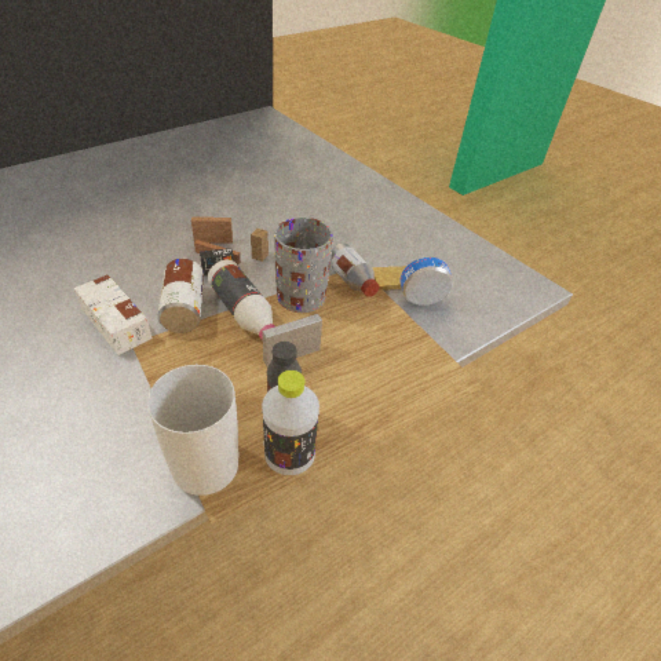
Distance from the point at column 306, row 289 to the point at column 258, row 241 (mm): 173
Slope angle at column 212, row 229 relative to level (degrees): 90
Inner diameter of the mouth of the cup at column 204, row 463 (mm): 92
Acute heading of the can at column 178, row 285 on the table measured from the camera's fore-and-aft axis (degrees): 12
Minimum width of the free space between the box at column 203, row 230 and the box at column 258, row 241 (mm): 59
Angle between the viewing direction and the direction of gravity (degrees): 46
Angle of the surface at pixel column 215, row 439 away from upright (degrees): 0
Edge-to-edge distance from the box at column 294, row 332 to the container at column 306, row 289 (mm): 72
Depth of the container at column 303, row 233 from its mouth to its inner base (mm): 128
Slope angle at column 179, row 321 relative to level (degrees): 90
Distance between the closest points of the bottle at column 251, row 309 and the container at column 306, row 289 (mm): 33
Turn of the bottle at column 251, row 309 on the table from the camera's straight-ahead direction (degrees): 37
